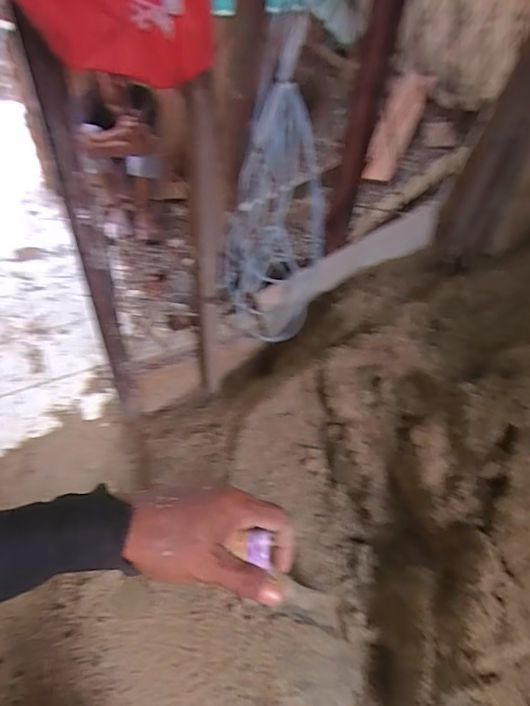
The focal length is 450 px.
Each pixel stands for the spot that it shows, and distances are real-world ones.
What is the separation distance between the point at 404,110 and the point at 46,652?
170.8cm

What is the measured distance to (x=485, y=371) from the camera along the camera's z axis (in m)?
1.07

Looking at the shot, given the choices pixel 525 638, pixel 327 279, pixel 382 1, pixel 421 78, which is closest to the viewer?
pixel 525 638

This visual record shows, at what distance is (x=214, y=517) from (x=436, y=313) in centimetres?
111.8

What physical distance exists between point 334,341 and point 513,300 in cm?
46.5

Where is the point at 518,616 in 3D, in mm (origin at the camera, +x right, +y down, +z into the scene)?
(471, 491, 838)

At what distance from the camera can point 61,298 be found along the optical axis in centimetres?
210.4

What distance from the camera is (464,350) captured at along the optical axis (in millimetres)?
1190

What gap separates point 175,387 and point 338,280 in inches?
25.26

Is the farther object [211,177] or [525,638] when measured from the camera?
[211,177]

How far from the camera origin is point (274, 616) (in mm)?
1042

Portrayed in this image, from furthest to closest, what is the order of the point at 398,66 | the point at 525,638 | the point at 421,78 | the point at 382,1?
the point at 421,78 → the point at 398,66 → the point at 382,1 → the point at 525,638

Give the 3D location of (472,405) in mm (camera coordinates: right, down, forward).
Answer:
(457, 115, 1002)

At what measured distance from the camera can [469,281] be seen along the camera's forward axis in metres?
1.31

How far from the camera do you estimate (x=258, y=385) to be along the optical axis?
1.43 m

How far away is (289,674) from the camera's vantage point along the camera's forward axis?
1.01m

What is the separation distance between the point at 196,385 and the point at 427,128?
5.795 feet

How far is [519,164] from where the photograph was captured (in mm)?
1433

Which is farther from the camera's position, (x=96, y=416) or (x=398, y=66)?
(x=96, y=416)

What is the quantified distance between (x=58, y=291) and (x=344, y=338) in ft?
4.82

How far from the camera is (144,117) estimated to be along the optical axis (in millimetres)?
2118

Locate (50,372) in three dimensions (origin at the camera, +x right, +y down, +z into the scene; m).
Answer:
(-0.875, 0.082, 1.843)

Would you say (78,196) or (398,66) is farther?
(398,66)
